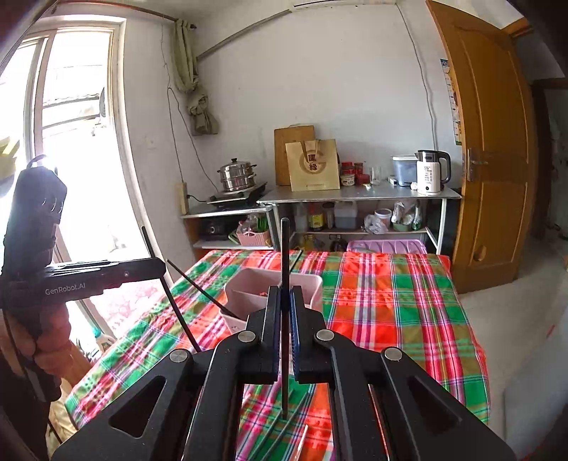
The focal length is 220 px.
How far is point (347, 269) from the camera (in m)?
0.56
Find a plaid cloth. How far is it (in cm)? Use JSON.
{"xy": [381, 301], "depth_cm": 42.5}
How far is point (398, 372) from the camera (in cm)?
5.4
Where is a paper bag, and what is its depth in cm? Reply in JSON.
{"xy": [312, 160], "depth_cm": 128.1}
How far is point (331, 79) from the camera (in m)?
1.24
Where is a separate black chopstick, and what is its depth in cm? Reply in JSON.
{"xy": [225, 311], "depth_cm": 33.1}
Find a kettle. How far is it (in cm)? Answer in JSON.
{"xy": [429, 173], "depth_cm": 92.2}
